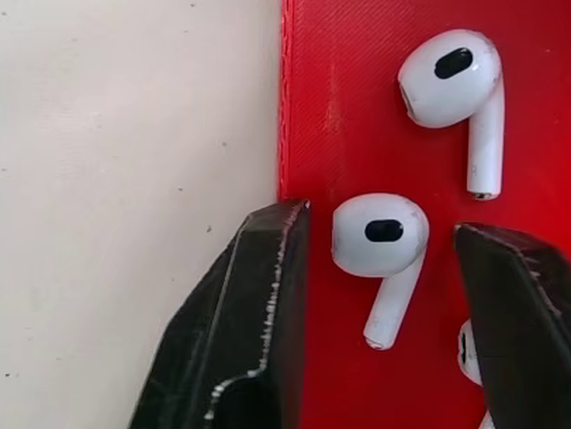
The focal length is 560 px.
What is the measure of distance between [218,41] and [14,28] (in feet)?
0.117

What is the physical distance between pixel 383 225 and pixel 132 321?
0.053m

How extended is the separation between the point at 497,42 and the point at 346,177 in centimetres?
3.7

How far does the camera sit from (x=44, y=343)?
114 mm

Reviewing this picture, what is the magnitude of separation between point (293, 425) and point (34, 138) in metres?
0.071

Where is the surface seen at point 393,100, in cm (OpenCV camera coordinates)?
(2.0, -2.1, 9.9)

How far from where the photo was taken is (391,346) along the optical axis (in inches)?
4.29

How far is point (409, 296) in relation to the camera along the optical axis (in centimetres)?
10.4

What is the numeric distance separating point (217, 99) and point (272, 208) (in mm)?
22

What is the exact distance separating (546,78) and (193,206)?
0.070 meters

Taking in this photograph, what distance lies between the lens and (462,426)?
0.111 metres

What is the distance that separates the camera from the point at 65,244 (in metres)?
0.109

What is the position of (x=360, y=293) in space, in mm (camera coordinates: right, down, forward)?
(15, 15, 108)

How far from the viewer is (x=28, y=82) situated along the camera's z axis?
10.3 cm

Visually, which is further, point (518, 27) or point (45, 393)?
point (45, 393)

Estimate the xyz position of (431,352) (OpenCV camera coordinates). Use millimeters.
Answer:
(29, 28, 109)

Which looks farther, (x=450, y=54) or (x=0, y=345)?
(x=0, y=345)

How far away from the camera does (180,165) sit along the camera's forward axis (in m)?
0.104

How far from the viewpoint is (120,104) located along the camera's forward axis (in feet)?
0.338

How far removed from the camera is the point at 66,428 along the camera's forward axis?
0.385 feet
